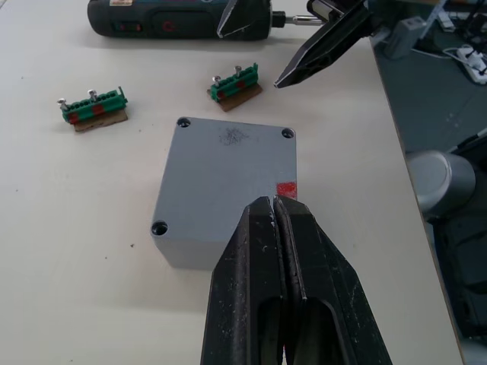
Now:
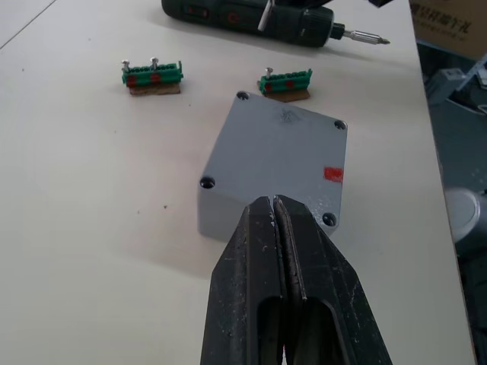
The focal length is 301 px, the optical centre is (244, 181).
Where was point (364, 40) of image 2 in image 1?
[307, 24]
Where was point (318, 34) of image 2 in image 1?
[259, 27]
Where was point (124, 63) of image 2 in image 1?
[60, 102]
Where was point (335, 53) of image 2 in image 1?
[282, 41]
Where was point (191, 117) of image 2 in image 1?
[143, 144]
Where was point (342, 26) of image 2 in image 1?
[282, 13]
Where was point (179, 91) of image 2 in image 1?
[126, 118]
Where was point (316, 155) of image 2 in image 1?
[267, 173]
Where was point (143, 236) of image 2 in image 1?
[114, 282]
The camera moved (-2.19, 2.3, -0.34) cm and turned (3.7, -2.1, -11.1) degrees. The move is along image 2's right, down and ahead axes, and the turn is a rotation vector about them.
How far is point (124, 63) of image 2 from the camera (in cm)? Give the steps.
Match in image 1: (60, 102)
Lens distortion: small
With the camera's turn undone = (60, 102) rotated by (-3.7, 2.1, 11.1) degrees = (94, 92)
Shift in x = 94 − 124 = -30 px
Pixels from centre = 94 − 244 = -150 px
Depth = (focal length × move right − pixels from centre × move ahead) ÷ shift = (301 × (-2.19) − (-150) × (-0.34)) ÷ (-30) = (-659.19 − 51) ÷ (-30) = -710.19 ÷ (-30) = 23.7 cm
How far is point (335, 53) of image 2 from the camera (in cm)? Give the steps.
Match in image 1: (282, 41)
Lens distortion: small
With the camera's turn undone = (282, 41) rotated by (-3.7, 2.1, 11.1) degrees = (316, 74)
Shift in y = 74 − 53 = 21 px
Pixels from centre = 74 − 181 = -107 px
Depth = (focal length × move down − pixels from centre × move ahead) ÷ shift = (301 × 2.3 − (-107) × (-0.34)) ÷ 21 = (692.3 − 36.38) ÷ 21 = 655.92 ÷ 21 = 31.2 cm
